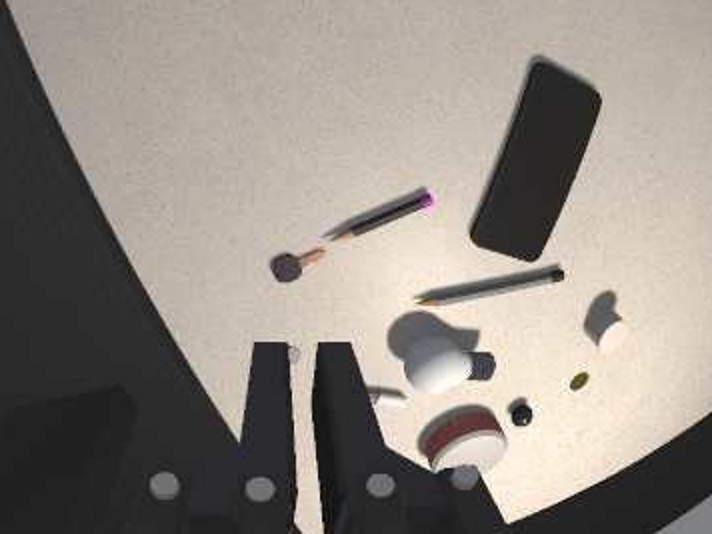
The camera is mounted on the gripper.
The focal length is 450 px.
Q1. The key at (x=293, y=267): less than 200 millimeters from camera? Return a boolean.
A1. False

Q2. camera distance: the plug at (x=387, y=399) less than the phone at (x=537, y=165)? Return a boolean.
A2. False

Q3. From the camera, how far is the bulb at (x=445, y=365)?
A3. It's roughly 353 millimeters from the lens.

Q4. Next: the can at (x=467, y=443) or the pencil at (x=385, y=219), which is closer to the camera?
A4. The closer one is the pencil.

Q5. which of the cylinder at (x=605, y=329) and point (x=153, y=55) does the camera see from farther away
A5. I think the cylinder at (x=605, y=329).

